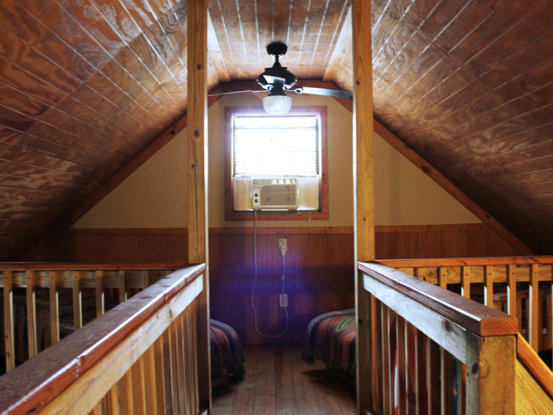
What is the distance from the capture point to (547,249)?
368 cm

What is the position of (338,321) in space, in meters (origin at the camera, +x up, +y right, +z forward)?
(-0.95, 0.52, 3.13)

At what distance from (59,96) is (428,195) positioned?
336 cm

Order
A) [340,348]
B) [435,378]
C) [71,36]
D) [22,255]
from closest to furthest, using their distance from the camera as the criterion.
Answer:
1. [435,378]
2. [71,36]
3. [340,348]
4. [22,255]

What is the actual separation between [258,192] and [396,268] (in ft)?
6.49

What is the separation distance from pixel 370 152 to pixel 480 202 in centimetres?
218

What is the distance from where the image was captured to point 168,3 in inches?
86.8

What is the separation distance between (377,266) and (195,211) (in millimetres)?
1049

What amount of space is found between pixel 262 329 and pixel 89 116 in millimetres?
2518

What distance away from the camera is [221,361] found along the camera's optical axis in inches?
109

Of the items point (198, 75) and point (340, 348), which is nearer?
point (198, 75)

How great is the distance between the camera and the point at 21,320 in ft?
8.71

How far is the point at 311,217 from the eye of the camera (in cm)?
384

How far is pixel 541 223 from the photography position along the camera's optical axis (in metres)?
3.31

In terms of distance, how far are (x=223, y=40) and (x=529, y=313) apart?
281 centimetres

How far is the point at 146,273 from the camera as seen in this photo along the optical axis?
2.10m

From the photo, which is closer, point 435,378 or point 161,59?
point 435,378

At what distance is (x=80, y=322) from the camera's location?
2.01 metres

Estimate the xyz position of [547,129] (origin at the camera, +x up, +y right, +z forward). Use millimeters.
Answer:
(474, 1647, 2291)

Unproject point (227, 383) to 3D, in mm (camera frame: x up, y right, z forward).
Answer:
(-1354, -375, 2860)

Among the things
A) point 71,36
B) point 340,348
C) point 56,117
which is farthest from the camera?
point 340,348

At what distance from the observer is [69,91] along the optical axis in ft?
7.34

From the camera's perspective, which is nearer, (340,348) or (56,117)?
(56,117)
